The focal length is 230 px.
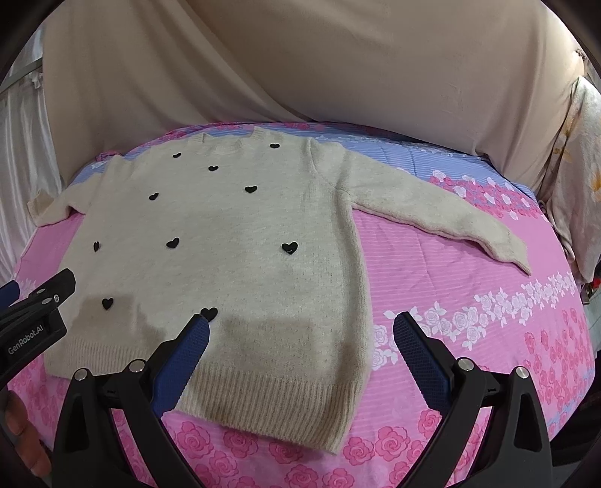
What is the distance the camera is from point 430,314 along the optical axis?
254 millimetres

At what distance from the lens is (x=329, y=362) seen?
8.40 inches

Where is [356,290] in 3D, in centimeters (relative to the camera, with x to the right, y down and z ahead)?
(6.0, 4.2, 25.6)

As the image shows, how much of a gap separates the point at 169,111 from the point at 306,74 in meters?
0.40

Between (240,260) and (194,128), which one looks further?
(194,128)

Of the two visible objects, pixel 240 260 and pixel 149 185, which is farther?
pixel 149 185

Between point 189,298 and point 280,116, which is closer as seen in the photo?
point 189,298

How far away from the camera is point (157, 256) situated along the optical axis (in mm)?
281

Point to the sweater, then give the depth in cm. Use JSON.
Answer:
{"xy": [225, 232], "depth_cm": 31.3}

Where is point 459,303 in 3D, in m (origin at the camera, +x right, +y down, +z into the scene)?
(0.215, 0.069, 0.260)

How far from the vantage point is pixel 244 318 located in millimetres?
240

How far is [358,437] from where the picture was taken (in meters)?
0.17

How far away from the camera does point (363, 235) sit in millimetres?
330

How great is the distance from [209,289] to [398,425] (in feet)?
0.86

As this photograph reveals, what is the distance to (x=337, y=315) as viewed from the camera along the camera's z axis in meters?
0.25

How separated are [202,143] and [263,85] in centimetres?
21.4

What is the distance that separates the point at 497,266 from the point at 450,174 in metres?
0.26

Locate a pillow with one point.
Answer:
(579, 168)

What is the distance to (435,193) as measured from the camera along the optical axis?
390 mm
